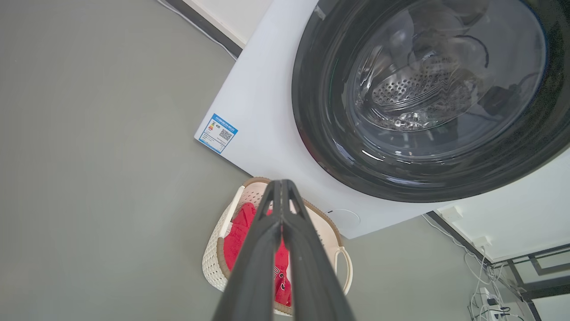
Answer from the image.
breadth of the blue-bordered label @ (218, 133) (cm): 7.0
